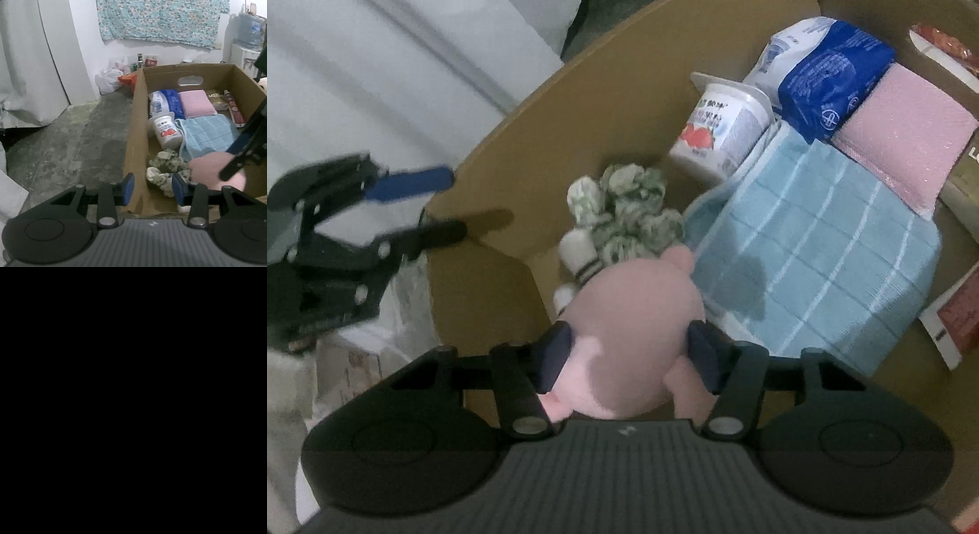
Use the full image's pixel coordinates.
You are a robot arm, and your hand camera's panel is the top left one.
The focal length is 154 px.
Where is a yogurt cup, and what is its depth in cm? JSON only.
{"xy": [168, 132], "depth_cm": 28.6}
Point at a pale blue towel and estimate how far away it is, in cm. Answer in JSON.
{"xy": [207, 133], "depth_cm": 32.2}
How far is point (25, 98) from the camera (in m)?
0.83
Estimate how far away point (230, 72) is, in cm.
38.7
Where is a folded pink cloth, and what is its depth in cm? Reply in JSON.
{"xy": [197, 101], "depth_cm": 38.9}
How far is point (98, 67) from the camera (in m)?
1.27
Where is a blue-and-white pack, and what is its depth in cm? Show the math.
Location: (168, 100)
Edge pixels: (150, 105), (181, 104)
Size in the image = sqrt((181 - 150)^2 + (105 - 104)^2) = 31 px
Actual size ≈ 7.8 cm
Depth = focal length * actual size / size in the image = 154 * 7.8 / 31 = 38.7 cm
